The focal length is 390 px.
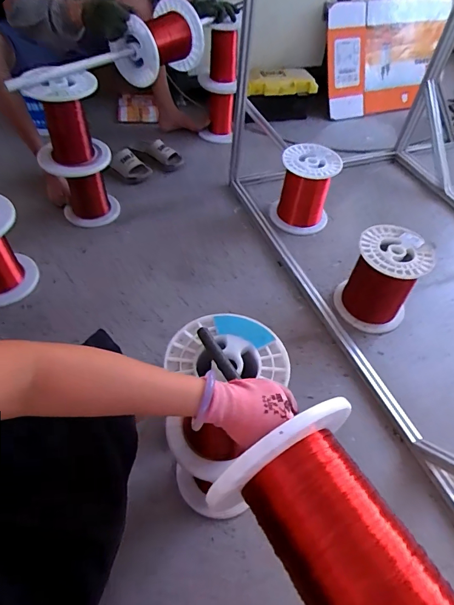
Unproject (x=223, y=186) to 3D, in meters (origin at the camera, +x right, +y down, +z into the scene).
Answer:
(-0.014, -0.441, 1.485)

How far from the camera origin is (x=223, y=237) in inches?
51.57

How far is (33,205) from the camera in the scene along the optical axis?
55.41 inches

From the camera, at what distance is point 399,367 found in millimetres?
1075

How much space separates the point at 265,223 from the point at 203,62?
894 mm

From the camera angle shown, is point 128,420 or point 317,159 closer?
point 128,420

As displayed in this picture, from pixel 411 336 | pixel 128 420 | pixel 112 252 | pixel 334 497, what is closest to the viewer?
pixel 334 497

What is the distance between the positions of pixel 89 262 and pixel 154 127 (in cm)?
84.1

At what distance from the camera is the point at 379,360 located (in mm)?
1081

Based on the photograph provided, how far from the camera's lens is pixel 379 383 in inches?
40.06

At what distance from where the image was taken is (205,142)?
173.9 centimetres

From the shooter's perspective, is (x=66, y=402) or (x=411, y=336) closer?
(x=66, y=402)

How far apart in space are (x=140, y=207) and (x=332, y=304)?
797 mm

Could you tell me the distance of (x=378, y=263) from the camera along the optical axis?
0.990m

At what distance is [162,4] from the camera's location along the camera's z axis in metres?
1.236

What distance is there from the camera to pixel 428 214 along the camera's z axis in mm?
1468

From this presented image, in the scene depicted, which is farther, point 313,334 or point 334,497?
point 313,334

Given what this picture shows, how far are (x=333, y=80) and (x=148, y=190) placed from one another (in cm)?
103.8

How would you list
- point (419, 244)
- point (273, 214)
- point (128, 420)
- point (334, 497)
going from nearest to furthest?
point (334, 497) < point (128, 420) < point (419, 244) < point (273, 214)

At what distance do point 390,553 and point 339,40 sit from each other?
2014mm

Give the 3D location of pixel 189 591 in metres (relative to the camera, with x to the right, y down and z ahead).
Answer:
(-0.068, 0.534, 0.724)

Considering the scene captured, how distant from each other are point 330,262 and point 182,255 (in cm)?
48.7

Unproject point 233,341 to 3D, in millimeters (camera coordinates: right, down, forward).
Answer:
(10, 56, 561)
